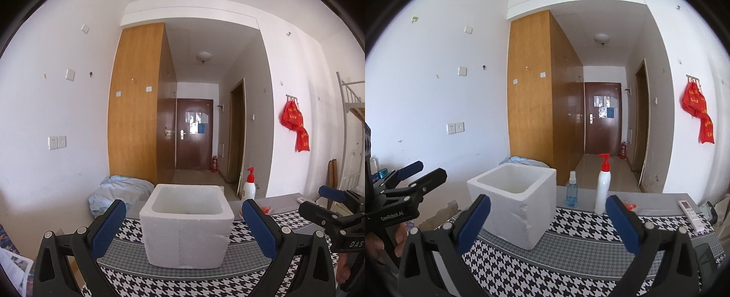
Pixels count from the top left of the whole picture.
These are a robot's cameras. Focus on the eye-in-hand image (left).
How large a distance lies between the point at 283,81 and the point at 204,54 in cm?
150.8

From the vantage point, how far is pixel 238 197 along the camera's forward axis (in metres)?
2.196

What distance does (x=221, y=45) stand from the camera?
1665mm

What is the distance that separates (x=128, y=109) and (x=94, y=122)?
39.7 cm

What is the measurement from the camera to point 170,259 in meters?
0.250

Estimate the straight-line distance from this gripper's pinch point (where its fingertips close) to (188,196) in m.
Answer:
0.261

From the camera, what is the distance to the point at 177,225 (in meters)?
0.231

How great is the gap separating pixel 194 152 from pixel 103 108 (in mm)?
2932

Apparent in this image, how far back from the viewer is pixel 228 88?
276.5 cm

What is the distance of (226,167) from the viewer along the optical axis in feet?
9.854

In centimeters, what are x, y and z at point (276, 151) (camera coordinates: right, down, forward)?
(102.0, -8.5, 129.4)

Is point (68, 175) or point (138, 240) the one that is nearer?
point (138, 240)

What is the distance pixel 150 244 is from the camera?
0.243 m

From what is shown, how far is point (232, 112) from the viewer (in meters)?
2.651

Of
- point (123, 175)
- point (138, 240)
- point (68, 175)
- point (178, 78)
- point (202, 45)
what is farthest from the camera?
point (178, 78)

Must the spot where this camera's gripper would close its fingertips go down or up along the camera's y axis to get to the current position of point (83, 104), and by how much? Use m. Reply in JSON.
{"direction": "up", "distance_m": 0.501}

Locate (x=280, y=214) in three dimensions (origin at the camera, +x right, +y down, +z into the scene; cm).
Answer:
(40.1, 23.0, 44.7)

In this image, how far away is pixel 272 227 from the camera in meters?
0.067

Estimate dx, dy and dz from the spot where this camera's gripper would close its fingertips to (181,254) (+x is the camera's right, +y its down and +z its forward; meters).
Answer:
(-0.004, 0.165, 0.115)

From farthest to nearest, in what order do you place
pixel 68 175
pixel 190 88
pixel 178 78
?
1. pixel 190 88
2. pixel 178 78
3. pixel 68 175

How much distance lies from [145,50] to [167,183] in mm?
2014

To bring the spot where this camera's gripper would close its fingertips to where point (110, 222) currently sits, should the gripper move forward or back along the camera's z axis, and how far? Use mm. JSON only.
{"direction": "back", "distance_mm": 51}

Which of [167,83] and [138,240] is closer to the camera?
[138,240]

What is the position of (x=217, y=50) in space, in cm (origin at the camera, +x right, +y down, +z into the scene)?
(59.7, -186.1, 184.4)

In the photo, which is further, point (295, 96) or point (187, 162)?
point (187, 162)

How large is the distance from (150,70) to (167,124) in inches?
41.47

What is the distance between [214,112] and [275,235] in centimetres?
399.0
